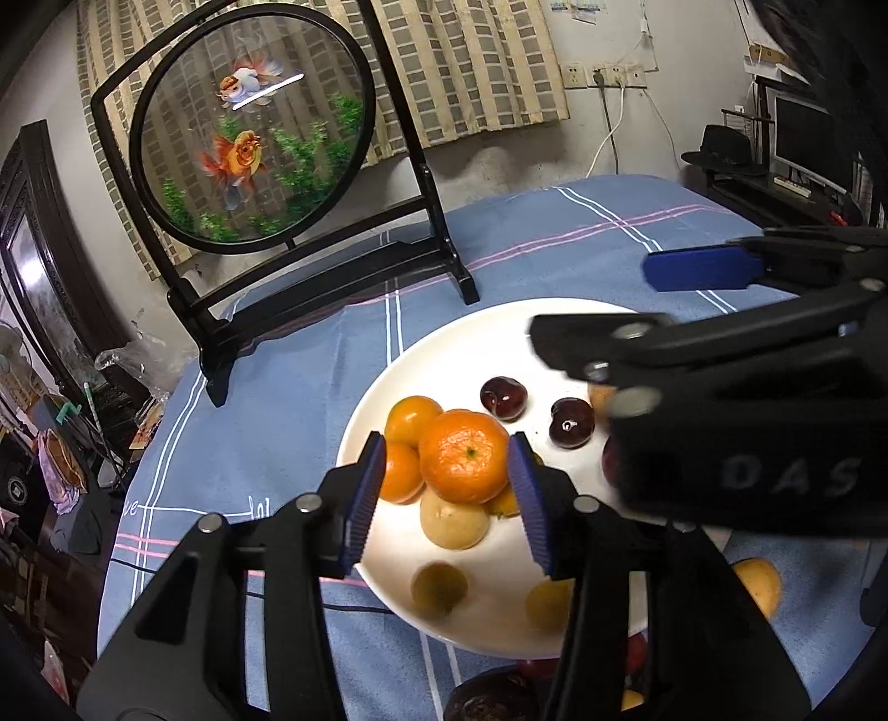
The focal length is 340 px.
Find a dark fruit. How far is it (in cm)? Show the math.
Location: (504, 396)
Edge pixels: (486, 382), (522, 412)
Apparent span = √((522 - 486)² + (412 - 382)²) = 47 px
True span ≈ 3.2 cm
Distance from the camera = focal length · true span / apparent span = 340 · 3.2 / 47 = 23.1 cm
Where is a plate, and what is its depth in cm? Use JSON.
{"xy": [448, 366], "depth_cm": 26.9}
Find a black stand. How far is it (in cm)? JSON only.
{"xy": [220, 341], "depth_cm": 39.1}
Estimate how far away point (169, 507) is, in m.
0.232
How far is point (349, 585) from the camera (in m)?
0.164
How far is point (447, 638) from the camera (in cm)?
11.0
